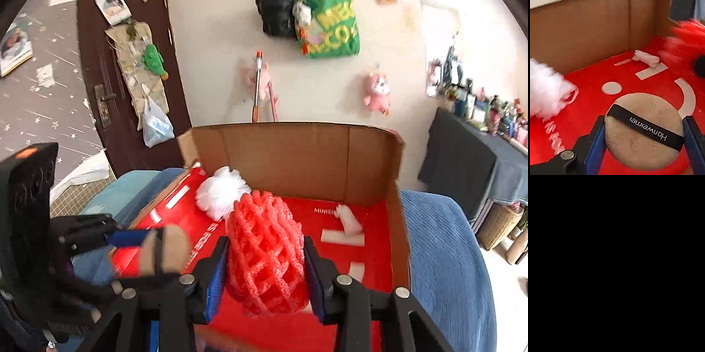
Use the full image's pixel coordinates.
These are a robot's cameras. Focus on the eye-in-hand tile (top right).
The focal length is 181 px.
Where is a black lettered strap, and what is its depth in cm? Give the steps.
Position in the image: (643, 130)
Edge pixels: (609, 109), (683, 145)
Apparent size = √((683 - 609)² + (145 - 109)²) = 82 px
Real size ≈ 5.2 cm
Distance from the camera = focal length · real size / apparent size = 181 · 5.2 / 82 = 11.5 cm
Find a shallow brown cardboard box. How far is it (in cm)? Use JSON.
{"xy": [576, 40], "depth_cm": 28.7}
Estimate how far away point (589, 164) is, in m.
0.073
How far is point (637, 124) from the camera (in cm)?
10.9
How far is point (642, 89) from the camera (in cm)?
30.0
